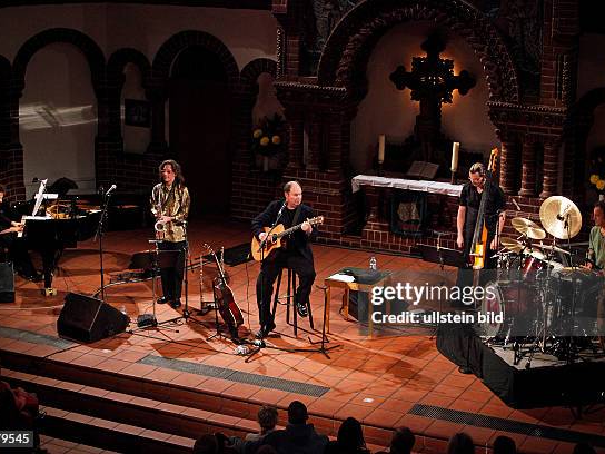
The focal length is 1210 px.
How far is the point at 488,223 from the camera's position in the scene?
13.9 m

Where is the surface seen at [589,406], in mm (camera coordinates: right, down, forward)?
(2854, 1783, 11982)

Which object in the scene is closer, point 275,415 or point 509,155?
point 275,415

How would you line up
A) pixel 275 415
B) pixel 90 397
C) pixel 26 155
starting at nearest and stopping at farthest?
1. pixel 275 415
2. pixel 90 397
3. pixel 26 155

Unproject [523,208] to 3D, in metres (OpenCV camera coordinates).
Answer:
(2.99, -0.25, 16.33)

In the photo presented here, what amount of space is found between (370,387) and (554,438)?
2050mm

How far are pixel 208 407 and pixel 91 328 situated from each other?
6.77ft

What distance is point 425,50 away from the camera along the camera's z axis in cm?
1729

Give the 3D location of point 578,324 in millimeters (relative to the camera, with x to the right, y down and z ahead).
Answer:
(2819, 993, 12310)

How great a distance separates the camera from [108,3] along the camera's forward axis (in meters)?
19.6

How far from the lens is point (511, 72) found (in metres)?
16.1

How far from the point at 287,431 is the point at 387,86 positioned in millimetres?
8901

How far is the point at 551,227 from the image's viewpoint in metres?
12.5

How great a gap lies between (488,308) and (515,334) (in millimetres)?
417

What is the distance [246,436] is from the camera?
10.8 meters

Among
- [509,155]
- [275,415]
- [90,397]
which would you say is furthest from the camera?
[509,155]

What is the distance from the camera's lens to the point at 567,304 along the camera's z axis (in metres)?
12.1

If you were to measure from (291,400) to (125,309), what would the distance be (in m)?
3.39

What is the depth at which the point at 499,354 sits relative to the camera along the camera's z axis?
12.3 meters

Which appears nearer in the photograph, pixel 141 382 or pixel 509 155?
pixel 141 382

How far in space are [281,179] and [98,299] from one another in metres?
4.88

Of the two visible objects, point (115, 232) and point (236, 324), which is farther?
point (115, 232)

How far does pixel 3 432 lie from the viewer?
33.2 feet
